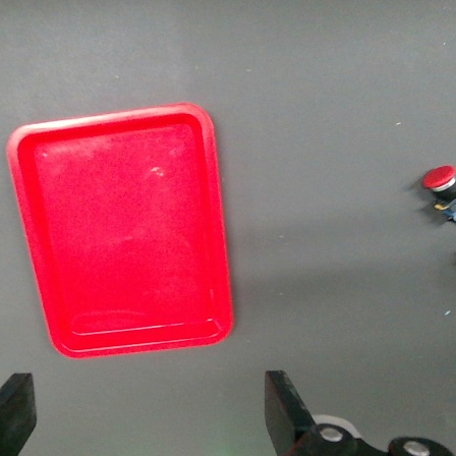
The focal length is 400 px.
To fit around the red tray at (117,188), the fingers should spread eleven inches.
The image puts the red tray at (117,188) at a depth of twenty-one inches.
The camera is separated from the red-capped button at (439,177) by twenty inches.
